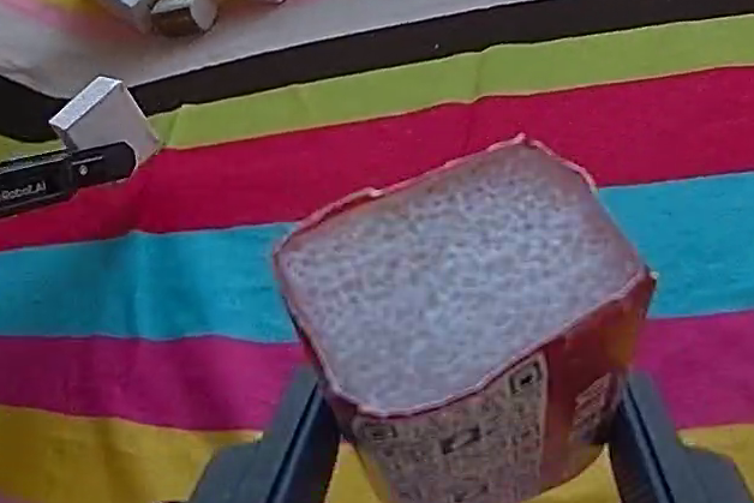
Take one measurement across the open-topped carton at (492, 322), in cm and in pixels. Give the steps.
Physical span ≈ 4.0 cm
Opposite edges: (333, 402), (636, 250)
Span in pixels = √((636 - 333)² + (402 - 250)²) = 339 px
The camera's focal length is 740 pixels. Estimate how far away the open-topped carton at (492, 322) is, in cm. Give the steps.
Depth = focal length × physical span / span in pixels = 740 × 4.0 / 339 = 8.7 cm
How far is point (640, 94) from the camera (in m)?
0.335
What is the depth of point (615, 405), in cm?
10.6
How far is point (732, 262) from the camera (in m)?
0.256
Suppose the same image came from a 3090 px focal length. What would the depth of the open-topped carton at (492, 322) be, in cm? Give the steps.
Depth = focal length × physical span / span in pixels = 3090 × 4.0 / 339 = 36.5 cm
